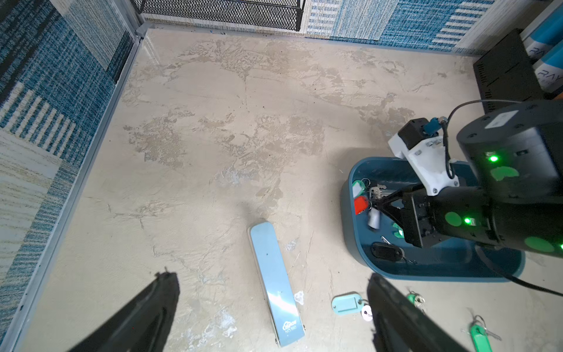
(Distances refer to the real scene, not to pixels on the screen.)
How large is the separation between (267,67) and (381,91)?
26.7 centimetres

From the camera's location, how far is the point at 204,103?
1.354 feet

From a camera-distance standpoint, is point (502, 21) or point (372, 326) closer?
point (372, 326)

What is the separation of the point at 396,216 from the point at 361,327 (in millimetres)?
159

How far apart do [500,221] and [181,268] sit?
0.379m

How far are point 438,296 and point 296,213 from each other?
250 mm

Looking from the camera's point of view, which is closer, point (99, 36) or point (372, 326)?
point (372, 326)

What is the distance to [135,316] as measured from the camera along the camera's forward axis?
2.55 inches

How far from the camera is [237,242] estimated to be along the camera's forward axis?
1.044 ft

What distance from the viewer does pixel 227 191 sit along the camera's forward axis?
1.138ft

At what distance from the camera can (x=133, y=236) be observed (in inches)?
12.32

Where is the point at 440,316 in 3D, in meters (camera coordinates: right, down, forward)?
(0.253, 0.206, 0.298)

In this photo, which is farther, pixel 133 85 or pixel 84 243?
pixel 133 85

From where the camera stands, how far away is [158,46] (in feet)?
1.529

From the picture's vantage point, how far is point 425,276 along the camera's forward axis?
0.258 meters

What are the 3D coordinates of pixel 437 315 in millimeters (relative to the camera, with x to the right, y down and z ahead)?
(249, 205, 298)

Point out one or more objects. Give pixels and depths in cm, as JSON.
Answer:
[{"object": "black tag", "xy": [386, 251], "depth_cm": 32.3}]

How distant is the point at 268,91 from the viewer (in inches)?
17.04
